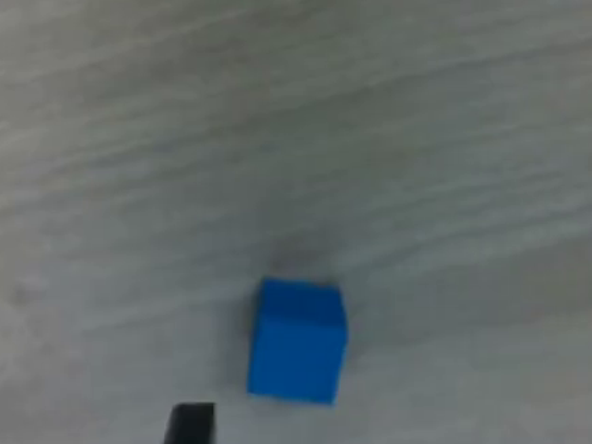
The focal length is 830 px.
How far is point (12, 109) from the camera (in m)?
0.246
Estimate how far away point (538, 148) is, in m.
0.251
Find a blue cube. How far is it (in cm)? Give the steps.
Position in the image: (300, 329)
Edge pixels: (292, 398), (307, 282)
Size in pixels = sqrt((307 - 292)**2 + (398 - 282)**2) = 117 px
Real size ~ 3.5 cm
Distance = focal length * real size / size in pixels = 830 * 3.5 / 117 = 24.8 cm
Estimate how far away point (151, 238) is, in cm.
25.7
